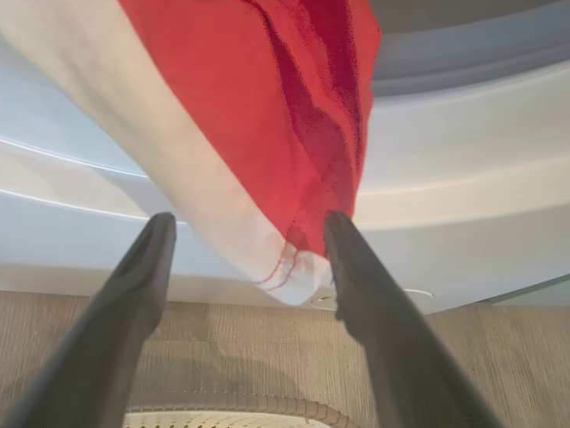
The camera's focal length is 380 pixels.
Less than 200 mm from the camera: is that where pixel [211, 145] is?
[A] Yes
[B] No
[A] Yes

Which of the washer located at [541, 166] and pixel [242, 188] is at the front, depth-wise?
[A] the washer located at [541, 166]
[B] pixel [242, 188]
[B] pixel [242, 188]

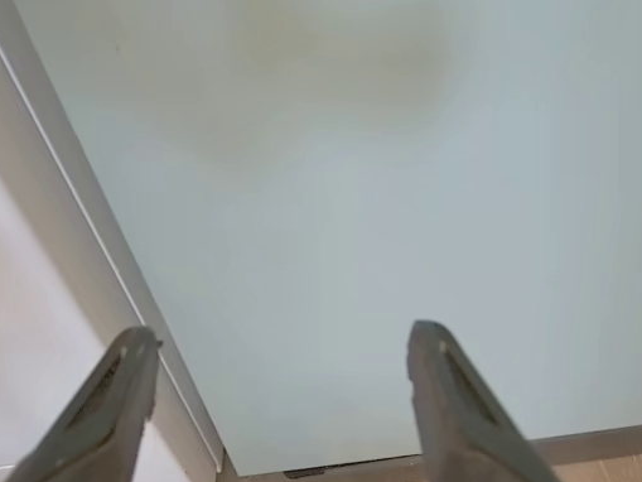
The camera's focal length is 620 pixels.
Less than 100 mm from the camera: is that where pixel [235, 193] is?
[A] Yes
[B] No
[B] No

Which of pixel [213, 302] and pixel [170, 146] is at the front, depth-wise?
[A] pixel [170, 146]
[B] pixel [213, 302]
[A] pixel [170, 146]

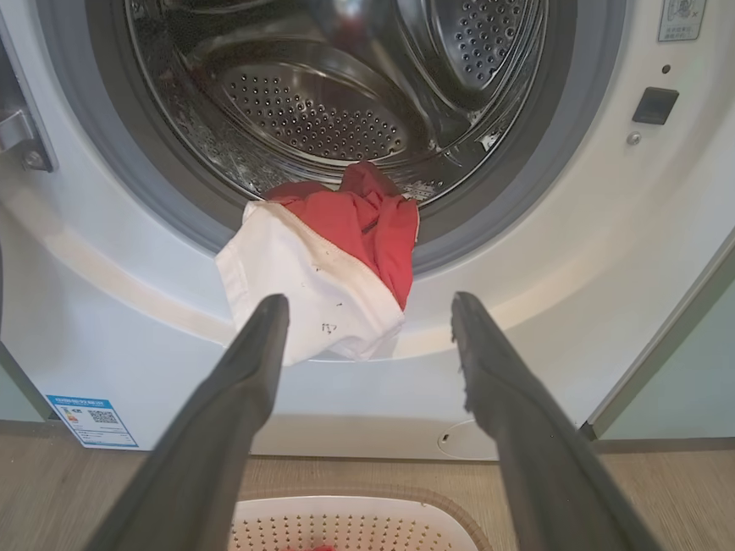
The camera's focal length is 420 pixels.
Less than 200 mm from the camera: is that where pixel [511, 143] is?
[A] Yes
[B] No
[B] No

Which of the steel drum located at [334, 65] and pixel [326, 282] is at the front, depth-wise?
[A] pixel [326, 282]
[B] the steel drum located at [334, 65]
[A] pixel [326, 282]

